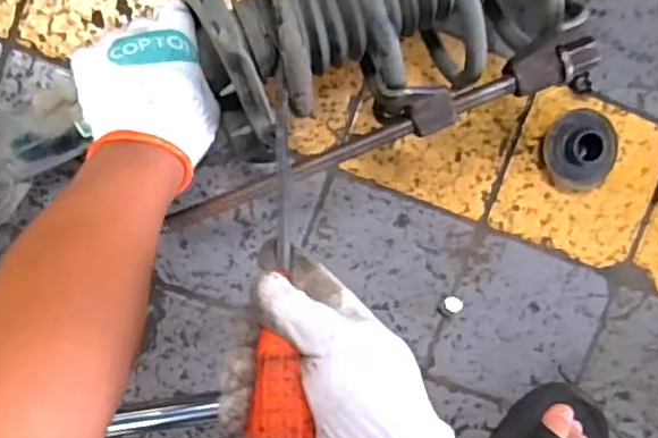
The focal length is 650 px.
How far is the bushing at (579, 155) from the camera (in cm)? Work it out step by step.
Edges: (579, 109), (579, 192)
Physical span ≈ 7.8 cm
Span in the image = 192 − 109 = 83 px
Distance = focal length × physical span / span in the image = 650 × 7.8 / 83 = 61.1 cm
